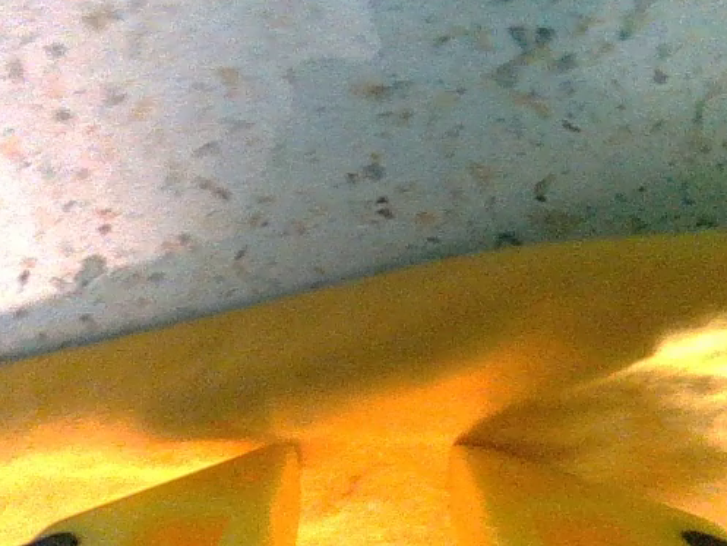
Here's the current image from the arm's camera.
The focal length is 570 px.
The actual distance between point (35, 104) and point (147, 233) is close to 2 cm.
Relative to the camera, point (271, 356) sits at a depth of 8 cm.
The camera is separated from point (35, 104) by 7 cm.
Of point (16, 391) and point (594, 330), nearest the camera position is point (594, 330).
The distance between the lens and point (192, 3) is 6 cm.
The camera is separated from point (147, 233) by 8 cm.
As far as I can tell, point (287, 293) is 8 cm from the camera.
The distance of point (287, 293) from point (594, 330) is about 4 cm.
